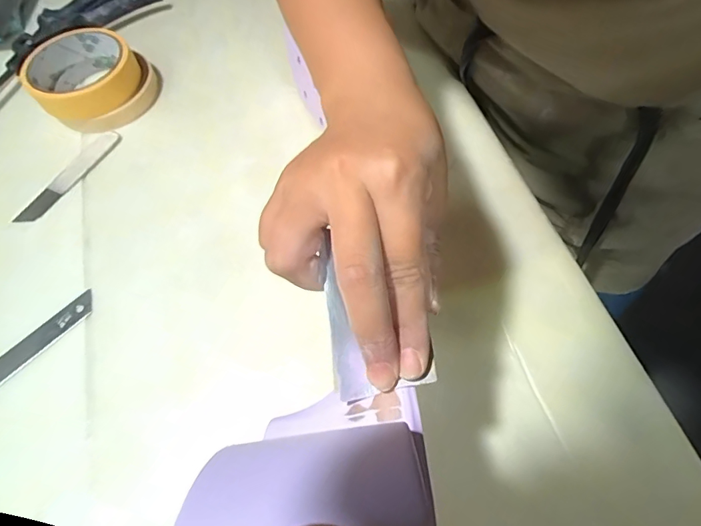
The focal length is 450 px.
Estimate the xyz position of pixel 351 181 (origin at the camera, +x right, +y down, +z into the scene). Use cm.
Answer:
(0.1, -3.2, 17.9)

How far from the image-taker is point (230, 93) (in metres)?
0.426

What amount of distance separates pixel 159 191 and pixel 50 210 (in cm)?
8.5

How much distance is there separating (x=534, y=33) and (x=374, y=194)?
17.5cm

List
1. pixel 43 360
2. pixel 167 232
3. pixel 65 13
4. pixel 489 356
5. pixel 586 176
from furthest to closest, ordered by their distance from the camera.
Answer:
pixel 65 13 > pixel 586 176 > pixel 167 232 > pixel 43 360 > pixel 489 356

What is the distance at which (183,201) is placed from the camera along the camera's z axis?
1.221ft

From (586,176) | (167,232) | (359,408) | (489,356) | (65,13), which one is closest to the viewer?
(359,408)

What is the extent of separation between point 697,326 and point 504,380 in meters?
0.962

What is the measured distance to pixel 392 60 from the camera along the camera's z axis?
0.234 metres

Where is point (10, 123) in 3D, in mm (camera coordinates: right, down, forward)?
(-309, -127, 430)

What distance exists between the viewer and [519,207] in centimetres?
33.0

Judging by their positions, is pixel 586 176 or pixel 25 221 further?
pixel 586 176

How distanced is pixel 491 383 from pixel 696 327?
3.171ft

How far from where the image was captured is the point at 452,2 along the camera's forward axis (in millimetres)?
360

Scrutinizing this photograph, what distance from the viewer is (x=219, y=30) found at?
18.39 inches

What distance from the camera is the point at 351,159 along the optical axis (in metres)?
0.180

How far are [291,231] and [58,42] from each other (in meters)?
0.374

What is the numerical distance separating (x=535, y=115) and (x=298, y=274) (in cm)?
28.1

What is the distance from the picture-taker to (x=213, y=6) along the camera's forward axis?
486 millimetres

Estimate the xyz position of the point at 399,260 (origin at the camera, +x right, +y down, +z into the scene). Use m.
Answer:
(0.020, -0.001, 0.180)

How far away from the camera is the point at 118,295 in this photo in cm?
33.8

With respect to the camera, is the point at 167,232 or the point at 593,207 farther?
the point at 593,207
